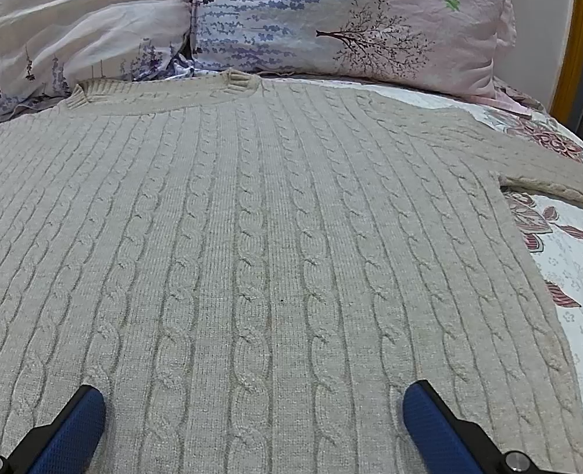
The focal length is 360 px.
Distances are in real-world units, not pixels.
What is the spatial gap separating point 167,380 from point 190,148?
6.45 inches

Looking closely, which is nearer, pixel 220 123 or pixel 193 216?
pixel 193 216

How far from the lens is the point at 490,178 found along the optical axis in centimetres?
20.8

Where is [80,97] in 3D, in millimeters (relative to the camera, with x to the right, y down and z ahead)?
(-226, -163, 328)

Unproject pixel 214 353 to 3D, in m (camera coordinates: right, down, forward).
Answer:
(-0.025, 0.038, 0.112)

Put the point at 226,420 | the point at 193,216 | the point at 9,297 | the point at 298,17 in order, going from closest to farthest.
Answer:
the point at 226,420 < the point at 9,297 < the point at 193,216 < the point at 298,17

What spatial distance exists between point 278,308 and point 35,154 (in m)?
0.246

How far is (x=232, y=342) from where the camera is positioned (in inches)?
4.55

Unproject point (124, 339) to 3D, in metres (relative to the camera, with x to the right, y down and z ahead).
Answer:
(-0.058, 0.035, 0.112)

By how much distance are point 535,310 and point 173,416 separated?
5.97 inches

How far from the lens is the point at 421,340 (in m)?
0.120

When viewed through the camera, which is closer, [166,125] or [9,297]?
[9,297]

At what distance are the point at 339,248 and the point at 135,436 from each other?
11.0cm

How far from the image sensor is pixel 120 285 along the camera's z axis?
0.130 meters

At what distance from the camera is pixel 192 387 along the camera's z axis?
4.02 inches

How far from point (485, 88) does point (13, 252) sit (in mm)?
553

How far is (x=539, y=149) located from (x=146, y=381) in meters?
0.401

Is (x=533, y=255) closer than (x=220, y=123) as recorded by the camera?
Yes

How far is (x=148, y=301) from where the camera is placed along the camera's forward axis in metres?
0.126

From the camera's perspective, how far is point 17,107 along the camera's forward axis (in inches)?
13.17

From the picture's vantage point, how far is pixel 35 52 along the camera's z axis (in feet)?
0.971

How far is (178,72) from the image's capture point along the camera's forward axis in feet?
1.212

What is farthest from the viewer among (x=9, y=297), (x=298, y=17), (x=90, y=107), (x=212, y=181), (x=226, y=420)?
(x=298, y=17)
